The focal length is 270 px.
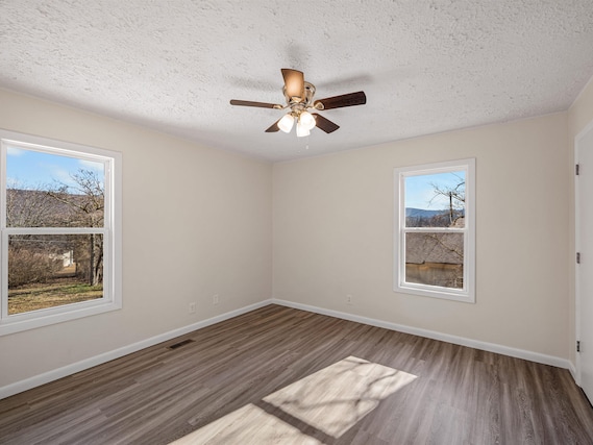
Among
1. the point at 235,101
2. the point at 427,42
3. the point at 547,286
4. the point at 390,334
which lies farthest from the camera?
the point at 390,334

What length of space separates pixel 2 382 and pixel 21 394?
0.17 meters

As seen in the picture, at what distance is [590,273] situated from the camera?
6.72 feet

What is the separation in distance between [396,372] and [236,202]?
313 cm

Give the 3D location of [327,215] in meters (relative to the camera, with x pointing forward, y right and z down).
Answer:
(4.30, 0.51, -0.11)

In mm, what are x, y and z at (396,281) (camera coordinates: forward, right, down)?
(3615, 1356, 802)

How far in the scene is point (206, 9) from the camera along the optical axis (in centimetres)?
145

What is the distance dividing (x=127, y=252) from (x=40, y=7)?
7.40 ft

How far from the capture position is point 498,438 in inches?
69.4

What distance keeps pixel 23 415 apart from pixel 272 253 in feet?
11.1

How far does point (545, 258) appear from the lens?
2.67 meters

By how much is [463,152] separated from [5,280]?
183 inches

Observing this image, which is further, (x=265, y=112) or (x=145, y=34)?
(x=265, y=112)

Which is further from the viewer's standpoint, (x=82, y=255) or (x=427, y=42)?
(x=82, y=255)

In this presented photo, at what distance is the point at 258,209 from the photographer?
4.72 meters

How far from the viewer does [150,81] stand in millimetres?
2198

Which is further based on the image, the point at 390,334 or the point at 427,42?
the point at 390,334

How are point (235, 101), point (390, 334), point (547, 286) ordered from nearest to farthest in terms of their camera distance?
1. point (235, 101)
2. point (547, 286)
3. point (390, 334)

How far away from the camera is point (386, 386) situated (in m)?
2.38

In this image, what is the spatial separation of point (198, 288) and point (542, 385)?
12.7 feet

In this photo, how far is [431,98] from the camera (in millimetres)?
2378

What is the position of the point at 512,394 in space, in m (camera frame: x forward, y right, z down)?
(2.20, 1.81, 1.44)

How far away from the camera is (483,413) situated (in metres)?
2.00
